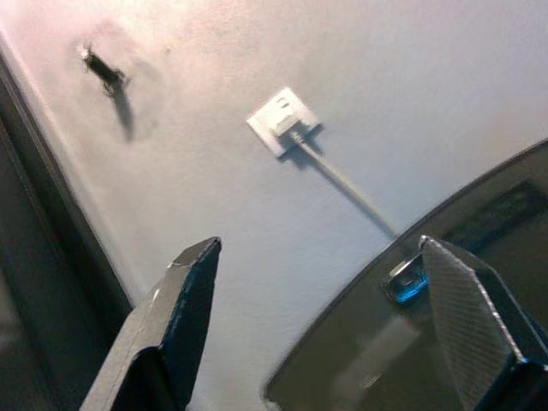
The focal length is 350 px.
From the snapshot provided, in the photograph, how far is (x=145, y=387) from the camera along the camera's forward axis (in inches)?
2.69

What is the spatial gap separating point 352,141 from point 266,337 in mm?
270

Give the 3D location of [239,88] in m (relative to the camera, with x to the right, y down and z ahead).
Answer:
(-0.056, -0.169, 0.508)

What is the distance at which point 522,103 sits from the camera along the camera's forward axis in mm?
412

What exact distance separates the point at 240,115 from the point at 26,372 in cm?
40.2

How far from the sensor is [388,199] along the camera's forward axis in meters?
0.429

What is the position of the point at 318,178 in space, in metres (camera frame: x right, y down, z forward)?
(0.053, -0.034, 0.456)

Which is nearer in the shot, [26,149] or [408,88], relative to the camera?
[408,88]

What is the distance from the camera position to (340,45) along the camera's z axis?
1.589 feet

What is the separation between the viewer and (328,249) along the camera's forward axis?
432 mm

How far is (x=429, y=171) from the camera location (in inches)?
16.66

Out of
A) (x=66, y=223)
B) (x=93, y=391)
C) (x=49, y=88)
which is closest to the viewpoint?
(x=93, y=391)

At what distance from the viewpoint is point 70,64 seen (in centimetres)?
60.2

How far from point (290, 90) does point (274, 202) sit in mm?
162

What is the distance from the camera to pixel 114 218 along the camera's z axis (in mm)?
509

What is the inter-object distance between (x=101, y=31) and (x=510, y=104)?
0.643m

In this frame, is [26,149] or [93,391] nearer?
[93,391]
